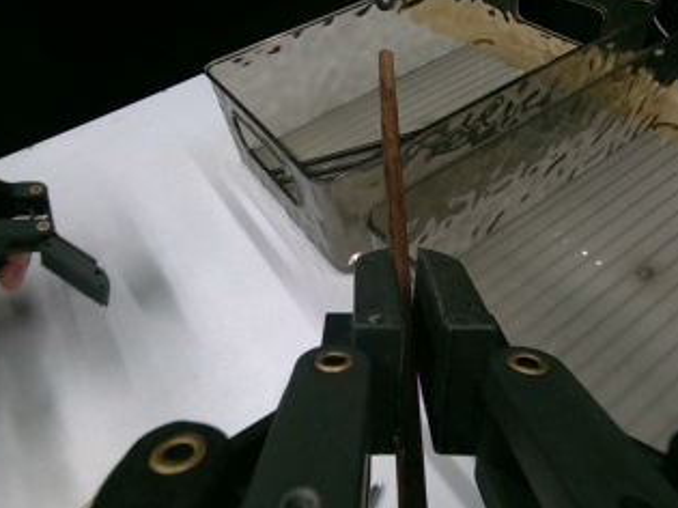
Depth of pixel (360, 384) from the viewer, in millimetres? 63 mm.
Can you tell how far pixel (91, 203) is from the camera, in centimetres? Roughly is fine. 36 cm.
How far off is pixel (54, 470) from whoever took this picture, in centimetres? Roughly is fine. 23 cm.
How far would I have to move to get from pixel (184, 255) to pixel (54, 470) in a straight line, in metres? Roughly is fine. 0.14 m.
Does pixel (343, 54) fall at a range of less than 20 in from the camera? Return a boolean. True
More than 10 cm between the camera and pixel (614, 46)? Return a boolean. True
